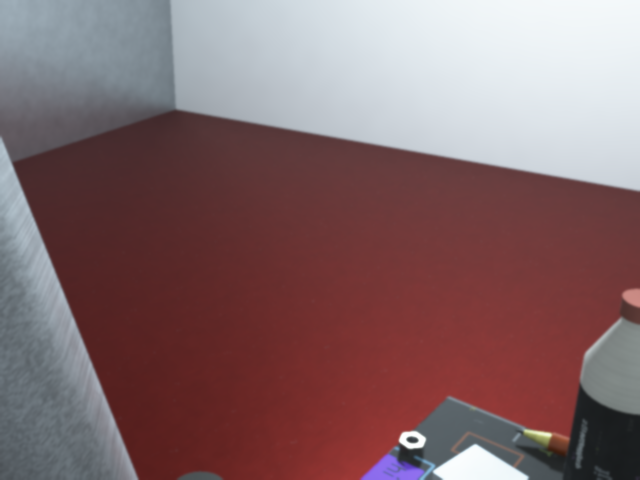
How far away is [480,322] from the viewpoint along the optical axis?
7.340 ft

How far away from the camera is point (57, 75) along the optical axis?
3.567 metres

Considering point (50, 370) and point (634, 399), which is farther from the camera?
point (634, 399)

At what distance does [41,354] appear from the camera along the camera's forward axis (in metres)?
0.174

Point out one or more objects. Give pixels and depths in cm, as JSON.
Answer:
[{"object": "nut", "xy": [411, 444], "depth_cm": 66.7}]

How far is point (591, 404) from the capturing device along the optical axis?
568 millimetres

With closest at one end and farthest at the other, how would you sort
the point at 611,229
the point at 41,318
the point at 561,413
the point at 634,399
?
the point at 41,318
the point at 634,399
the point at 561,413
the point at 611,229

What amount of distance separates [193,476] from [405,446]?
28.9cm

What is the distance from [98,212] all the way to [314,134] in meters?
1.357

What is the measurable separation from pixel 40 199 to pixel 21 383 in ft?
10.011

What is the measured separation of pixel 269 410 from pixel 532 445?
3.955ft

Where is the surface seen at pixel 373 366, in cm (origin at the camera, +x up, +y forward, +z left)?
(-32.0, 201.5, -13.6)

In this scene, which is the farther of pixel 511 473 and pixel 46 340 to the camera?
pixel 511 473

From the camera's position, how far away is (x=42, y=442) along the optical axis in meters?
0.173

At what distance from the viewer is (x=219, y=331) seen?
84.98 inches

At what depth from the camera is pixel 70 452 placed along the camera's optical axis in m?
0.181

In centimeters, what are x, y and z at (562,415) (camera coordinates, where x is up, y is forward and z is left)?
(-40.6, 184.2, -56.1)

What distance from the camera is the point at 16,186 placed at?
178 millimetres
